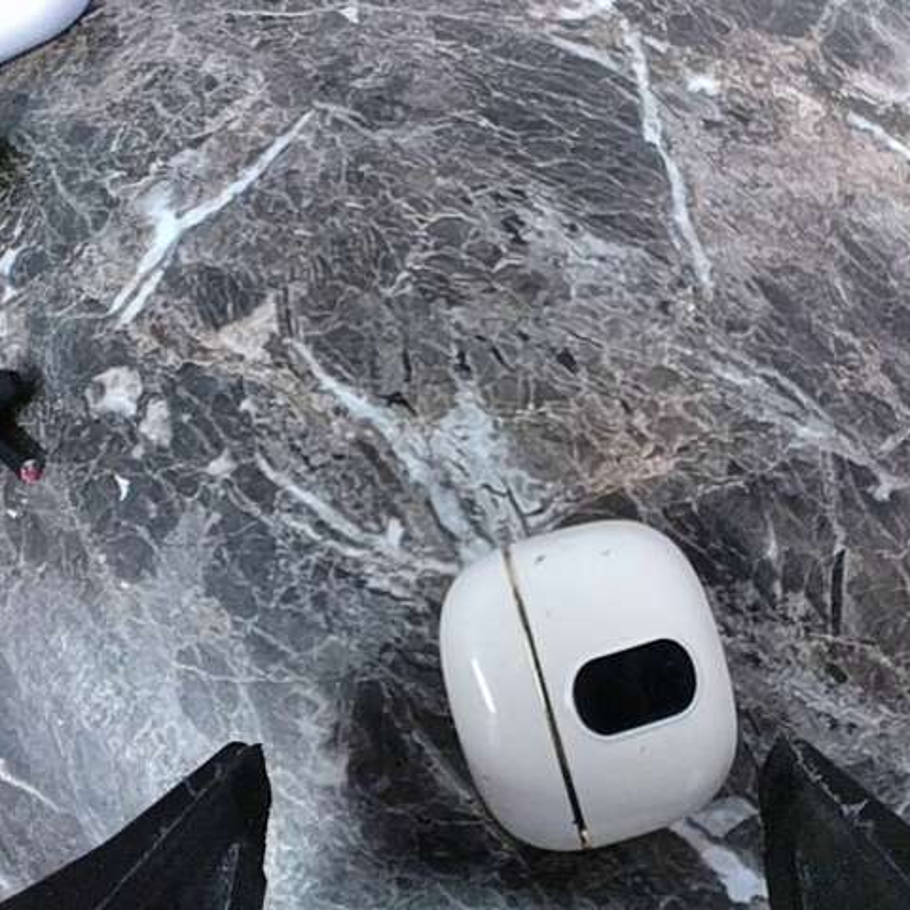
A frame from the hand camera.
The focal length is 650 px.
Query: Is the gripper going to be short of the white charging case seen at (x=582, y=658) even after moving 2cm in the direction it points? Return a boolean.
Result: False
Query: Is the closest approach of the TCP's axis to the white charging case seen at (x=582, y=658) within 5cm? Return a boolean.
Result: True
